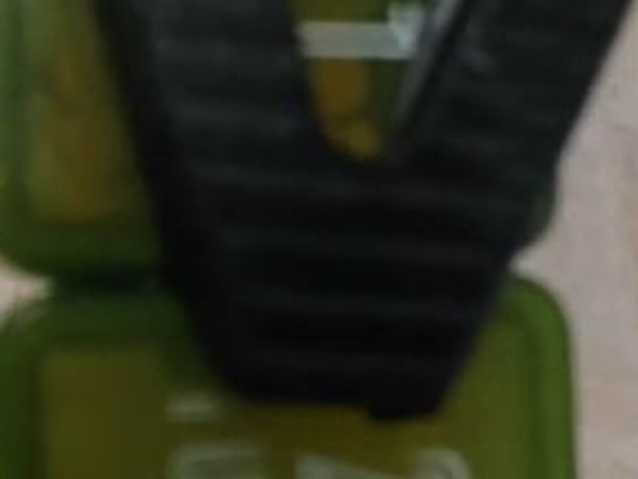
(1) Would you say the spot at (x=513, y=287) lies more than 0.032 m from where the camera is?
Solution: yes
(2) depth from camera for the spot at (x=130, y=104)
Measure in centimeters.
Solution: ~6.6 cm
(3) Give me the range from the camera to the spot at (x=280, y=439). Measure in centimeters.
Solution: ~6.8 cm
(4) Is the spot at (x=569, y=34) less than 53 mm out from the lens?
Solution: no
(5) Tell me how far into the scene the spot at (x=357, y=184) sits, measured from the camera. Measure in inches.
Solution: ~2.6 in
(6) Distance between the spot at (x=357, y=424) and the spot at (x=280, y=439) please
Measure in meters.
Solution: ~0.005 m
